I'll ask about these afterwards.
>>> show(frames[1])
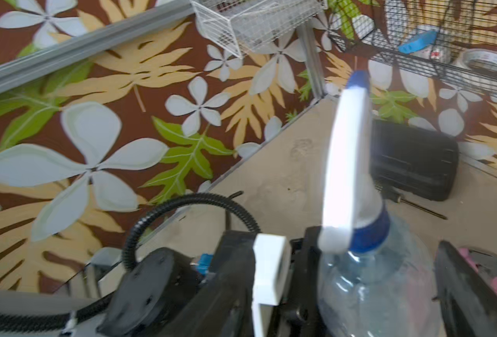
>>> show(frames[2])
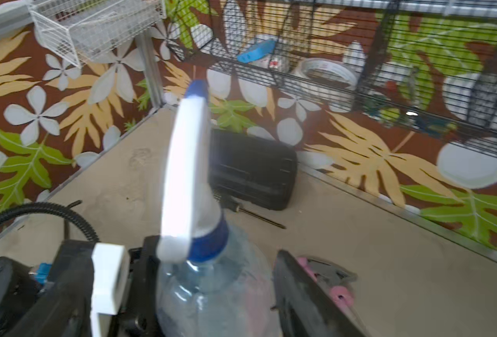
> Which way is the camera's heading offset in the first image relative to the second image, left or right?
left
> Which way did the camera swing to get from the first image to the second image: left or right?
right
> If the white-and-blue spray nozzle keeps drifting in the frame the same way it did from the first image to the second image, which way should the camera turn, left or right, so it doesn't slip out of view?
left
